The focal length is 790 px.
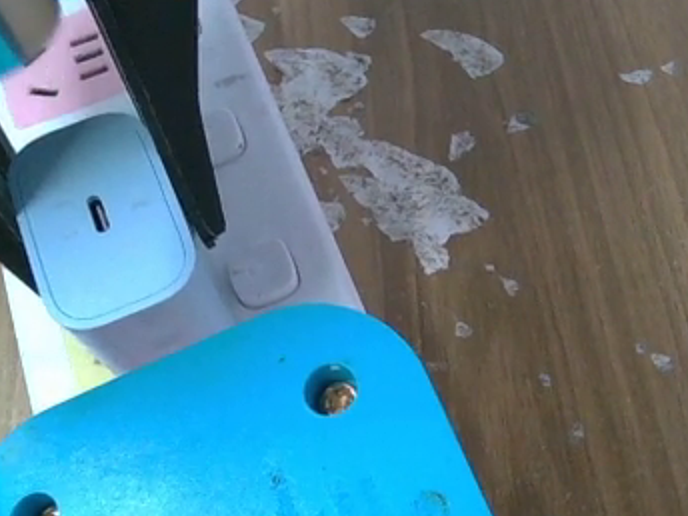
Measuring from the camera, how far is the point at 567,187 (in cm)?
22.2

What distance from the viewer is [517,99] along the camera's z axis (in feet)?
0.783

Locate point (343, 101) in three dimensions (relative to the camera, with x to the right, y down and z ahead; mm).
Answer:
(0, -48, 245)

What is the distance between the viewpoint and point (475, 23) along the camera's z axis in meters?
0.255

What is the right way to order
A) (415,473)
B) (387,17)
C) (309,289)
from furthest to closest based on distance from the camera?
(387,17) > (309,289) > (415,473)

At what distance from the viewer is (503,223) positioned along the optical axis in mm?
218

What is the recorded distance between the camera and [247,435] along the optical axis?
0.084 meters

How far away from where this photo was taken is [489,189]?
22.4 cm

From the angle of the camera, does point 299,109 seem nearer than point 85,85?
No

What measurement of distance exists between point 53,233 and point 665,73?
0.184m

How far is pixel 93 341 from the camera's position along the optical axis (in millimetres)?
139

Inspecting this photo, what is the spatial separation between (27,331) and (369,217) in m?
0.095

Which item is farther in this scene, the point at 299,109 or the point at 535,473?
the point at 299,109

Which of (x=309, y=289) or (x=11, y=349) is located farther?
(x=11, y=349)

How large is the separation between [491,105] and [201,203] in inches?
4.46

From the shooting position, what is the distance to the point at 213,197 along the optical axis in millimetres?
159

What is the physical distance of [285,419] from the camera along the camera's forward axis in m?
0.084

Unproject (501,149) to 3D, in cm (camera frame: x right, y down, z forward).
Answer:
(4.6, -3.2, 23.0)

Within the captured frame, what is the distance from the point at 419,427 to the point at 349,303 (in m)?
0.097

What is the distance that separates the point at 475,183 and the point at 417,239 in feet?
0.081

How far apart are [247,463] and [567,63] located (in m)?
0.197

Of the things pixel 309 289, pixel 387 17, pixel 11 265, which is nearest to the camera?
pixel 11 265

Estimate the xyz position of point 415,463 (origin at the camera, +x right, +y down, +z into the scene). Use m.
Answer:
(0.007, 0.021, 0.079)
